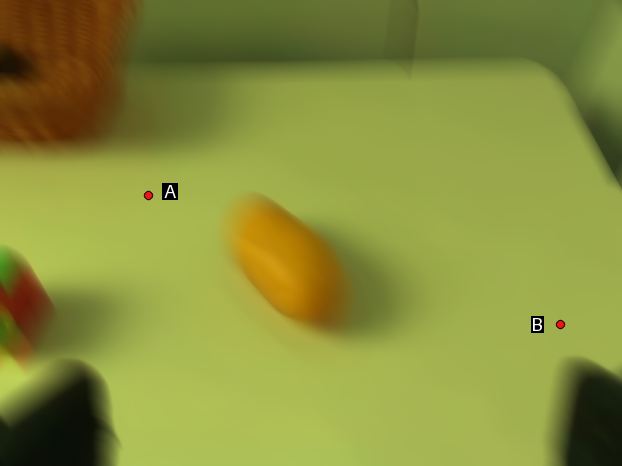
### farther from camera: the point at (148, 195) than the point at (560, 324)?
Yes.

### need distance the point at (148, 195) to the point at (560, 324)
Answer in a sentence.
Measured in 3D, the distance from the point at (148, 195) to the point at (560, 324) is 35.7 centimetres.

